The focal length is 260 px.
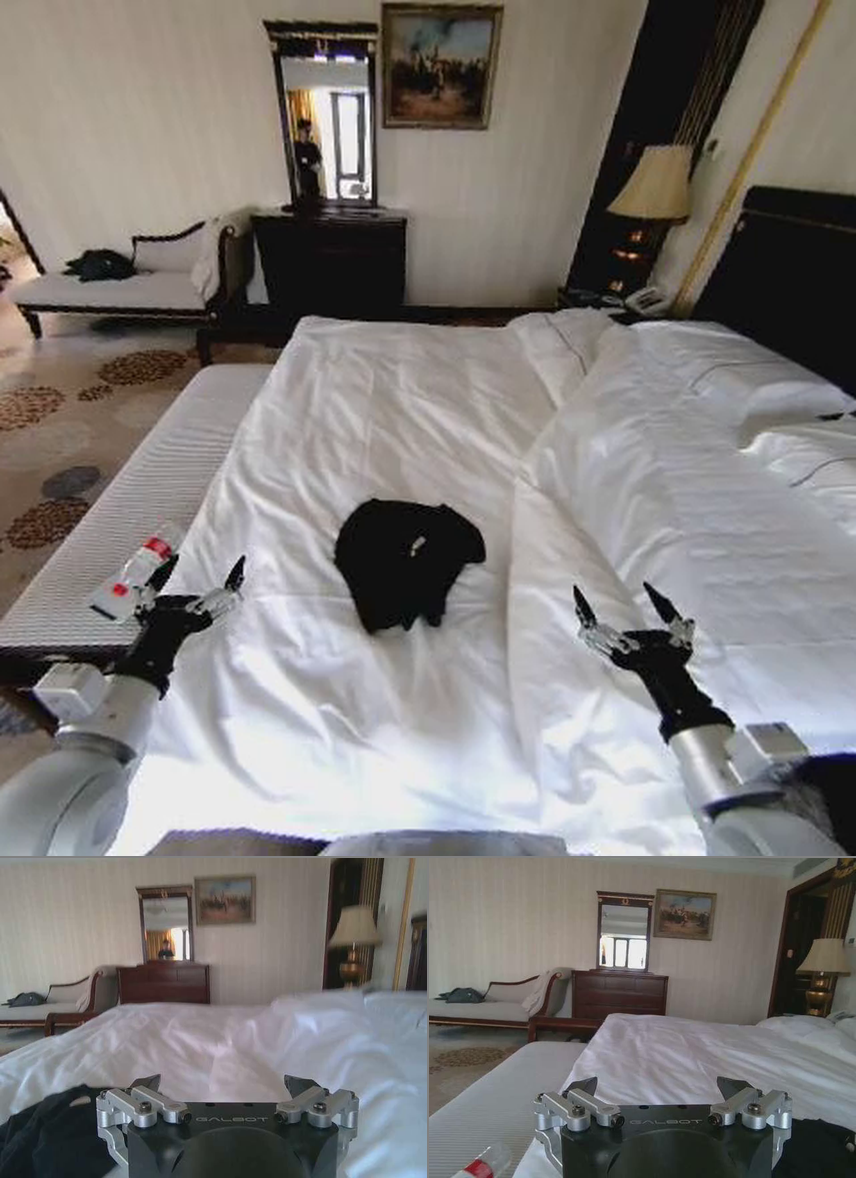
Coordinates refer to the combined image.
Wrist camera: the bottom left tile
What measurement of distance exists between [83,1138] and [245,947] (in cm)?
344.2

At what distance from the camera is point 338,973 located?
132.34 inches

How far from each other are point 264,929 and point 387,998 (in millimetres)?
2256

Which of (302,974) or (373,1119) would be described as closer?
(373,1119)

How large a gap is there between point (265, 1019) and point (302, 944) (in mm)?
3260

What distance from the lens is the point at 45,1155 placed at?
341mm

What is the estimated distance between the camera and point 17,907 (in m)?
3.559

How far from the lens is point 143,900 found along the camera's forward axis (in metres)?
3.434

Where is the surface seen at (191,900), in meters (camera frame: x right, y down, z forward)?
(-0.252, -1.566, 3.418)

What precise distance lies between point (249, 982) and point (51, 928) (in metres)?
2.857

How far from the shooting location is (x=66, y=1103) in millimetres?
438

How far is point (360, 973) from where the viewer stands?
226.0 centimetres

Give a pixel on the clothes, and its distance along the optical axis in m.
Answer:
(47, 1134), 0.370 m

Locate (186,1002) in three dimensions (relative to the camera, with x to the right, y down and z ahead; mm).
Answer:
(-299, -224, 3286)

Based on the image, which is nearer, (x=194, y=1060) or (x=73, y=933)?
(x=194, y=1060)

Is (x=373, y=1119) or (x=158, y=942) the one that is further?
(x=158, y=942)

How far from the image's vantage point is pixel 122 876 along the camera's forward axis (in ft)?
11.234

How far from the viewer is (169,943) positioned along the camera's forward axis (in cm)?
355.7
